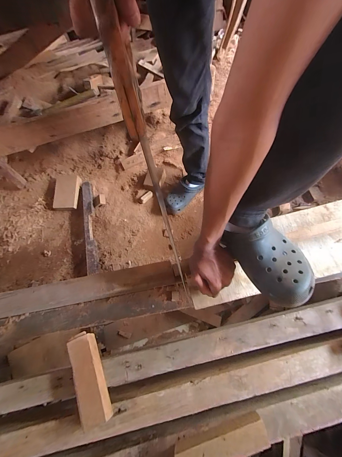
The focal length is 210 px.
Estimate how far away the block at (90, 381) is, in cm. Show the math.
Endpoints: (77, 334), (99, 426)
True size ≈ 19.3 cm
Size in the image = √((99 − 77)² + (426 − 334)²) = 95 px
Depth = focal length × true size ÷ size in the image = 210 × 19.3 ÷ 95 = 42.7 cm
